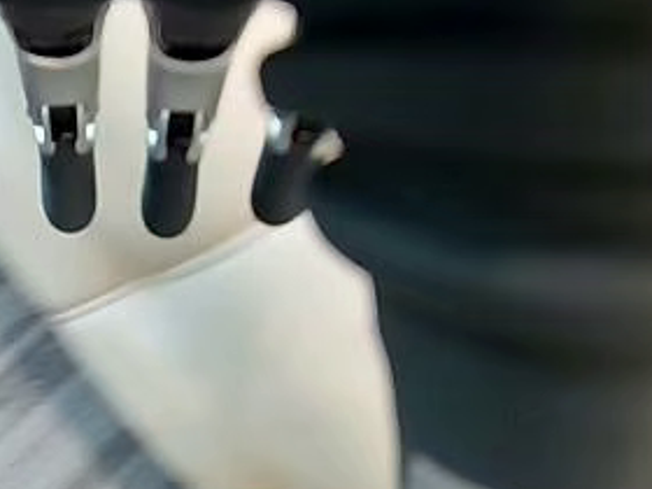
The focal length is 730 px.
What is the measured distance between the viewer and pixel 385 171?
6.5 cm

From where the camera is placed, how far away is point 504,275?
0.198 feet

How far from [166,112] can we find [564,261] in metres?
0.110

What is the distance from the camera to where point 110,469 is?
602 mm

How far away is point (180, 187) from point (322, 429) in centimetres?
22.3

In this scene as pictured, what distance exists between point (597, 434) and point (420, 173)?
27 mm

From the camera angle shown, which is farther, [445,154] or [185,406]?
[185,406]

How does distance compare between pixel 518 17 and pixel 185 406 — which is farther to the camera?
pixel 185 406

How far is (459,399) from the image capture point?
69 millimetres

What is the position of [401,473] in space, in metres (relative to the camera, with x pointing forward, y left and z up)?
(0.079, -0.008, -0.025)

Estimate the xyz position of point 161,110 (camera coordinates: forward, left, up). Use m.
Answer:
(0.153, 0.034, 0.028)

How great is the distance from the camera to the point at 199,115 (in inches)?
6.14

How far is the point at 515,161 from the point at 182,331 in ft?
1.192

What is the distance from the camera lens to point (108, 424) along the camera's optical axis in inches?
24.05

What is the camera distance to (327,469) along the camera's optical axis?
39.4 cm

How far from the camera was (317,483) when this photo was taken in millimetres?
409

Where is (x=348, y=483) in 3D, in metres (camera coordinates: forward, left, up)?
(0.389, -0.012, -0.128)

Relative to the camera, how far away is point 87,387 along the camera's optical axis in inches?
23.97

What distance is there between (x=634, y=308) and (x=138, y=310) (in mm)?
389
